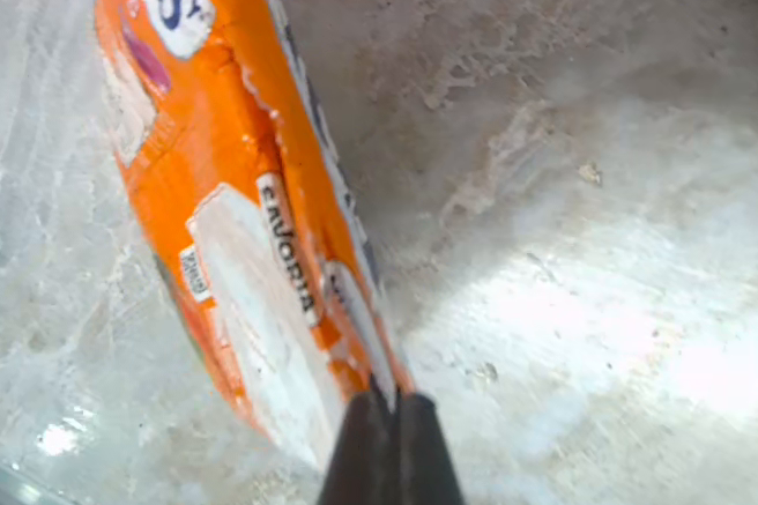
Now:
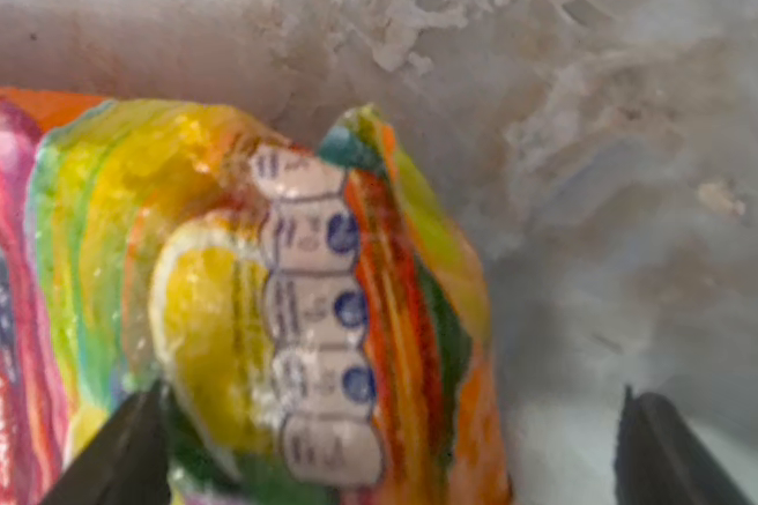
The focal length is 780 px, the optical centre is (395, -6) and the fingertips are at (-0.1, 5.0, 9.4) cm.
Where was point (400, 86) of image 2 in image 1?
[437, 116]
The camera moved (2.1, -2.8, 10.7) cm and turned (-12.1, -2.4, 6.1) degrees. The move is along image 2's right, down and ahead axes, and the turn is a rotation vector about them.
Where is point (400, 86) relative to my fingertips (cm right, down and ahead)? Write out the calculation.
Match in image 1: (437, 116)
Lens distortion: small
With the camera's turn undone = (437, 116) rotated by (12.1, 2.4, -6.1) degrees = (473, -56)
Parallax in y = -56 − 86 = -142 px
Pixels from centre = -56 − (-6) = -50 px
Depth = (focal length × move down − pixels from centre × move ahead) / parallax = (780 × (-2.8) − (-50) × 10.7) / (-142) = (-2184 − (-535)) / (-142) = -1649 / (-142) = 11.6 cm
Right of the camera = (x − centre x) × depth / focal length = (400 − 395) × 11.6 / 780 = 0.1 cm
Down from the camera = (y − centre y) × depth / focal length = (86 − (-6)) × 11.6 / 780 = 1.4 cm
Offset = (right, down, depth) − fingertips = (0.1, 1.4, 11.6) − (-0.1, 5.0, 9.4) = (0.2, -3.6, 2.2) cm
If I closed now, would that point be between the fingertips? no
